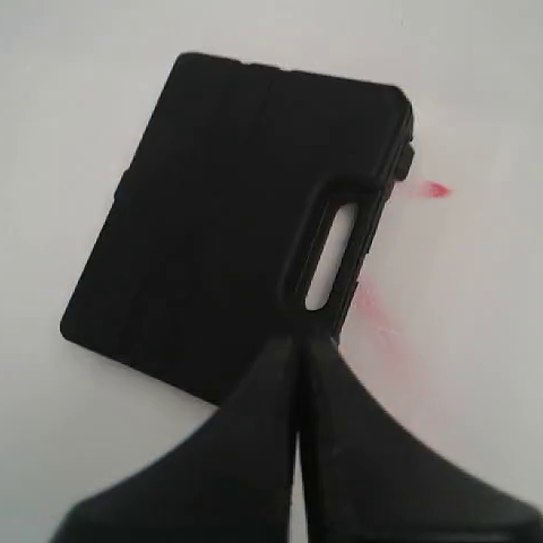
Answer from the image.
Prompt: how far left or right do the fingers have to go to be in line with the slot handle located at (328, 255)
Report lengths in inches.
Response: Right: 1.3 inches

Prompt: how far left or right do the fingers have to go to be in line with the case located at (214, 226)
Report lengths in inches.
Response: Left: 2.3 inches

Prompt: Tell me whether the jaws would still fall short of the case located at (214, 226) once pushed 30 inches along their axis.
Response: No

Prompt: How much does the wrist need to advance for the fingertips to be even with the slot handle located at (328, 255)? Report lengths in inches.
Response: About 13.0 inches

